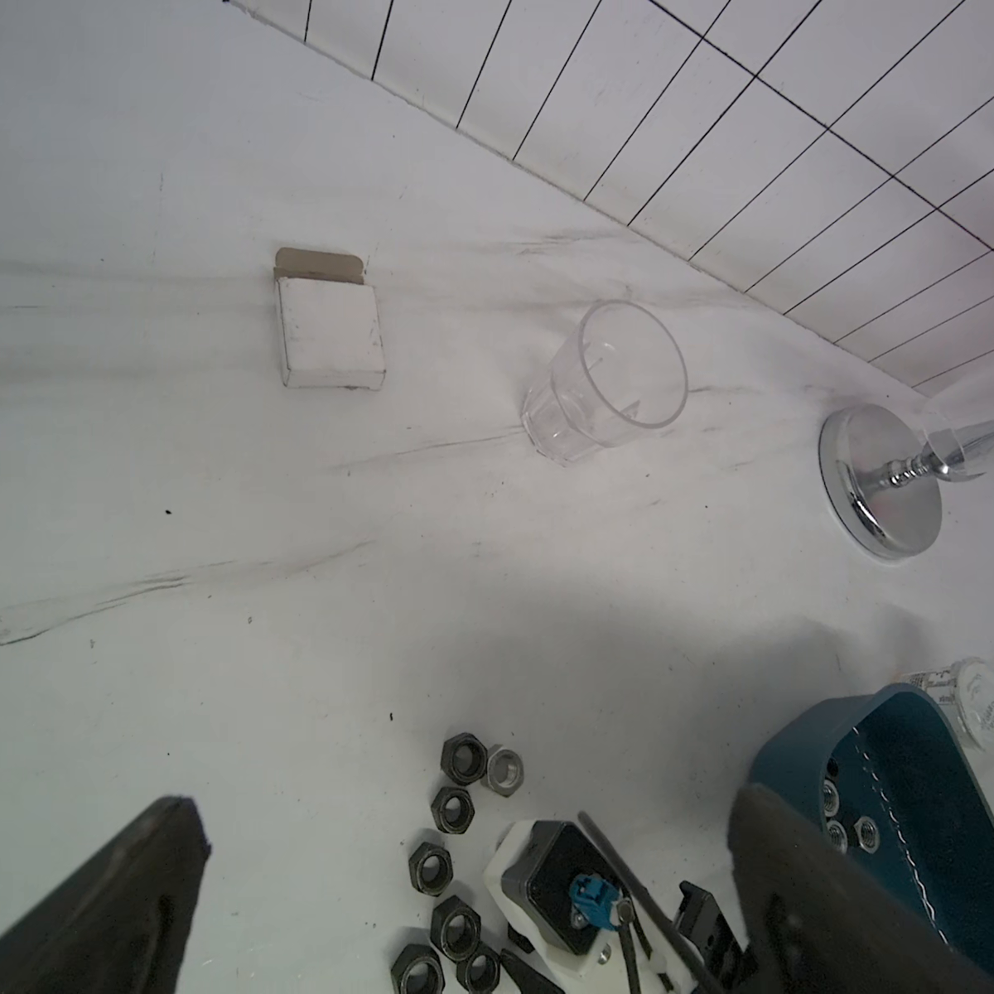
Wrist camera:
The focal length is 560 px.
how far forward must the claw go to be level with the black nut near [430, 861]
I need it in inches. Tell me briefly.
Approx. 5.0 inches.
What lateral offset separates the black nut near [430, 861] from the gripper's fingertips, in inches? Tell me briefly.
Close to 0.3 inches to the left.
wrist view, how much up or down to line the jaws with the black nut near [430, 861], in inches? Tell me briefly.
I'd say 8.4 inches down.
